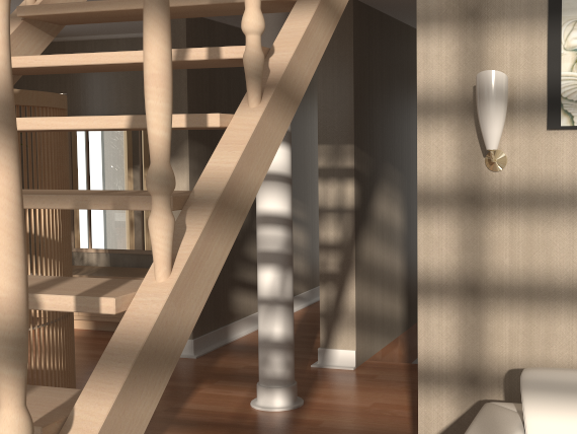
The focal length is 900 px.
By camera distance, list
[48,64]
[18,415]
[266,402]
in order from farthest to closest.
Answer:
[266,402], [48,64], [18,415]

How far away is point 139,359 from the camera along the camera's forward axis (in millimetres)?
1571

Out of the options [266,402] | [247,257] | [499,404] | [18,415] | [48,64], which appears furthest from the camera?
[247,257]

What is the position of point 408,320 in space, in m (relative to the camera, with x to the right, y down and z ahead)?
(0.96, 0.83, 7.12)

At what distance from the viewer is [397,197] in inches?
266

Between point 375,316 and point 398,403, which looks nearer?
point 398,403

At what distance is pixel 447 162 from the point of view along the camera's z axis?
328 centimetres

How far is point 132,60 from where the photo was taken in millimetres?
2301

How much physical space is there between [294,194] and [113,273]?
1.73 metres

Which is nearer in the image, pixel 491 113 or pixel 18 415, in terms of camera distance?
pixel 18 415

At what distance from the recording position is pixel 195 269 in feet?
5.75

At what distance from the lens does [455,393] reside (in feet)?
10.9

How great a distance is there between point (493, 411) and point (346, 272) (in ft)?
9.78

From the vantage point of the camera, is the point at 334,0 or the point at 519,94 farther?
the point at 519,94

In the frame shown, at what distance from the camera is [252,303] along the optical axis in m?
7.25

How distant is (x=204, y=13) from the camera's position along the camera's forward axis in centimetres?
261

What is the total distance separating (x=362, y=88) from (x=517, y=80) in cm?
282

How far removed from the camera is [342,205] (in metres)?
5.84

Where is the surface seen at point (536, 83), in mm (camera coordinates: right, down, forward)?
(879, -473, 3132)

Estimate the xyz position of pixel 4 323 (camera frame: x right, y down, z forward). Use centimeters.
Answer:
(-39, 15, 129)

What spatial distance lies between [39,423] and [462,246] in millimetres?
2100

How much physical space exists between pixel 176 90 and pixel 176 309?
4.71m

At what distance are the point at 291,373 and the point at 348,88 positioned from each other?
6.17 feet
